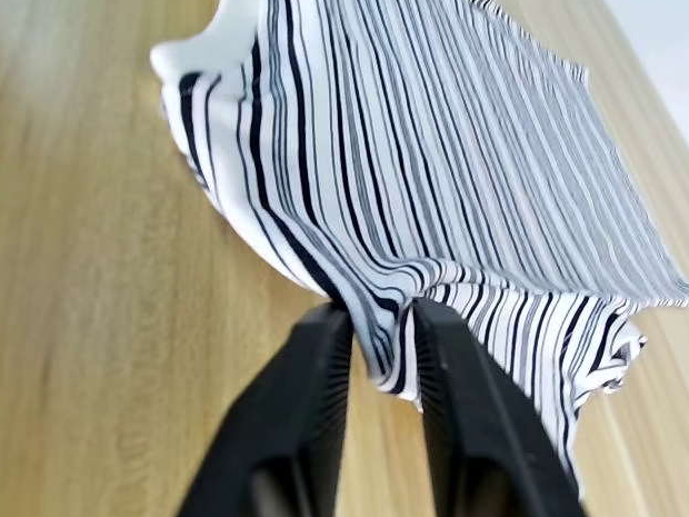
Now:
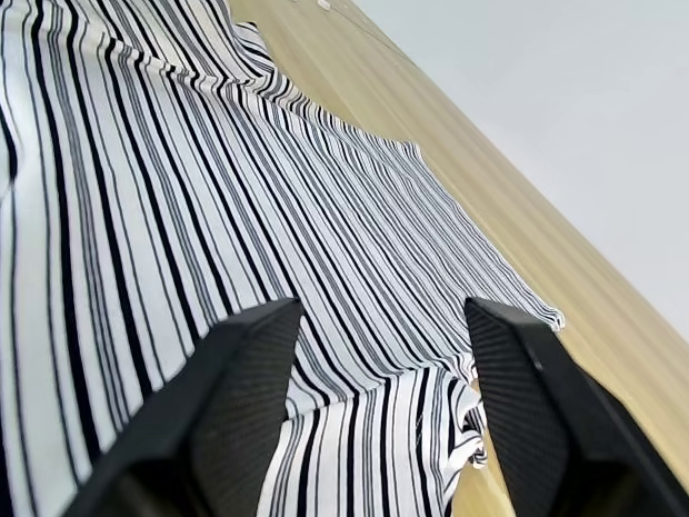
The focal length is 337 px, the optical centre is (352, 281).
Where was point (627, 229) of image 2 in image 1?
out of view
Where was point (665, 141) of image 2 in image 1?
out of view
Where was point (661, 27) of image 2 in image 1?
out of view
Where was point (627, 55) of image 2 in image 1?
out of view
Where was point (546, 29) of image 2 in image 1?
out of view
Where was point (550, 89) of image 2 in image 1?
out of view
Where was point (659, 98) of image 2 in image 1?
out of view
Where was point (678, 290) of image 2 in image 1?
out of view
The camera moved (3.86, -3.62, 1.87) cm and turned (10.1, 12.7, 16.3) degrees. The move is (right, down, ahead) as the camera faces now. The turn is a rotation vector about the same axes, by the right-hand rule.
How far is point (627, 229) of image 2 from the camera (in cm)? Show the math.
Same point in image 1: out of view, so can't triangulate
Depth ≈ 58.2 cm
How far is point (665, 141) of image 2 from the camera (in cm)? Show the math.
Same point in image 1: out of view, so can't triangulate
Depth ≈ 53.1 cm
